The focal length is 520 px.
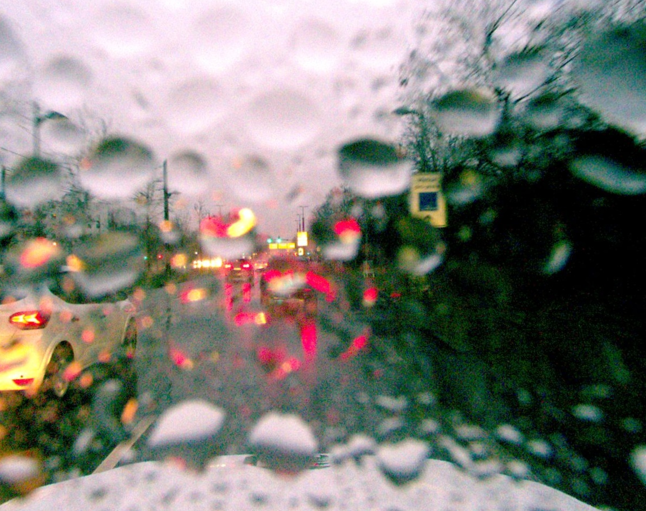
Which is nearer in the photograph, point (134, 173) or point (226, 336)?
point (226, 336)

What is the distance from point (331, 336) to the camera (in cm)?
1603

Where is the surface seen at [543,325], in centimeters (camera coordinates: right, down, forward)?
(379, 121, 951)

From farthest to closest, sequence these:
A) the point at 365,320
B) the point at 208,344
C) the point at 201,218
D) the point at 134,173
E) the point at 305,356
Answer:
the point at 201,218, the point at 134,173, the point at 365,320, the point at 305,356, the point at 208,344

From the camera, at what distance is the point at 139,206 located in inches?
1198

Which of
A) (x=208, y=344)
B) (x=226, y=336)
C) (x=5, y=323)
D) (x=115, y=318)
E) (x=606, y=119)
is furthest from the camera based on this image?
(x=606, y=119)

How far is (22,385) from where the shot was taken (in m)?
4.40

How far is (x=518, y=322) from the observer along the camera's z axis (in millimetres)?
10110

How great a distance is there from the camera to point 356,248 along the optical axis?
17131mm

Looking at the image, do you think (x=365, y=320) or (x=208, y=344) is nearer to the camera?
(x=208, y=344)

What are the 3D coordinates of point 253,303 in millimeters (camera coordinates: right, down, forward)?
(-2214, 1457, 15985)

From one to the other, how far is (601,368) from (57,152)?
19946mm

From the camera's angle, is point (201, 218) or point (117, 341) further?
point (201, 218)

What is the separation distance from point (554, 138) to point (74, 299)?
56.7ft

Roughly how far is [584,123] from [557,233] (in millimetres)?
3934

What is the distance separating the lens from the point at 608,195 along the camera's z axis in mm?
14504

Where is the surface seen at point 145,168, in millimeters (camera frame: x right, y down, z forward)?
(-10737, -5112, 30461)

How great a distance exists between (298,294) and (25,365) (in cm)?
1173

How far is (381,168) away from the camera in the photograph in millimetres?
17021

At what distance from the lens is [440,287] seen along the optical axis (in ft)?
67.3

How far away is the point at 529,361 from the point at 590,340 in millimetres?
1631

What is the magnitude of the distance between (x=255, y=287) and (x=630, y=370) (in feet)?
37.0

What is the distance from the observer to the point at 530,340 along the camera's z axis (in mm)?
8262
